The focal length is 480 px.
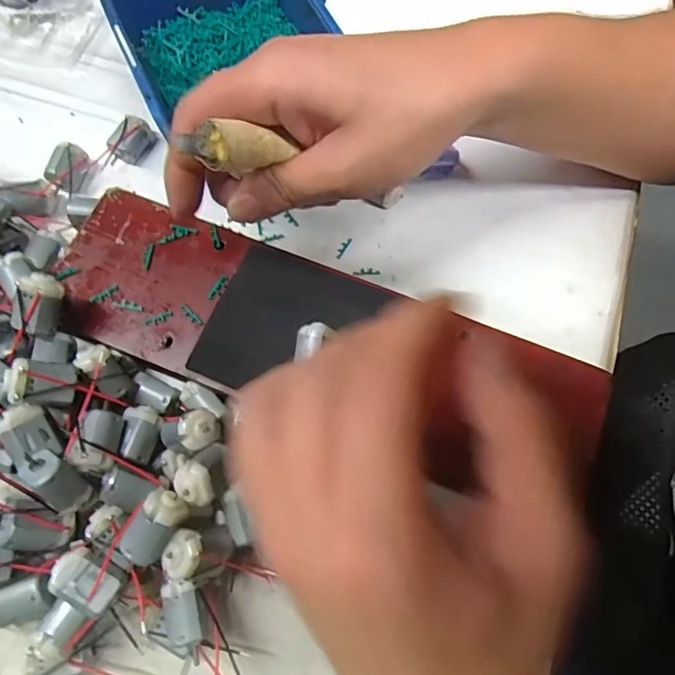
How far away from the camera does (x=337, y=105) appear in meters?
0.185

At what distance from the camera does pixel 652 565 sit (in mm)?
333

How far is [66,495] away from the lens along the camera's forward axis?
205 mm

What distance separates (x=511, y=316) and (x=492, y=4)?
289 mm

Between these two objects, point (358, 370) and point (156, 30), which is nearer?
point (358, 370)

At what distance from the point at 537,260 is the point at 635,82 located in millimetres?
99

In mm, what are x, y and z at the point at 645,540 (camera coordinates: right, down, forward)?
(217, 143, 341)

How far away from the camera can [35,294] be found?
22.3 cm

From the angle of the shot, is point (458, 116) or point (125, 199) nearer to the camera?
point (458, 116)

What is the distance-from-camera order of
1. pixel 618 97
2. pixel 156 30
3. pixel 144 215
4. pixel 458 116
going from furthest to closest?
1. pixel 156 30
2. pixel 144 215
3. pixel 618 97
4. pixel 458 116

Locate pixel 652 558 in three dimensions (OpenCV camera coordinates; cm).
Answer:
(21.8, 15.3, 33.5)

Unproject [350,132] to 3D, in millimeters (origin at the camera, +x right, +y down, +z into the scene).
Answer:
(5, -80, 189)

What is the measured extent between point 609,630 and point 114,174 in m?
0.434

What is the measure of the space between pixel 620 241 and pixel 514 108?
129 mm

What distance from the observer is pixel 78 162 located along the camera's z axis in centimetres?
30.0

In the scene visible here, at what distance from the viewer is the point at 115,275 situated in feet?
0.851

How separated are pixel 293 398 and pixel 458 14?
0.411 m

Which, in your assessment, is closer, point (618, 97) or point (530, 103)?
point (530, 103)

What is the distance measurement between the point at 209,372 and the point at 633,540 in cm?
31.8

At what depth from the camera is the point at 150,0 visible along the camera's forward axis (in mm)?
290

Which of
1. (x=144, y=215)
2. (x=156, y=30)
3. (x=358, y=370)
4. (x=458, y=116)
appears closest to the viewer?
(x=358, y=370)

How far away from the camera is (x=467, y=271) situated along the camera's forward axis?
0.288m

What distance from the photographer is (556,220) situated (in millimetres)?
297
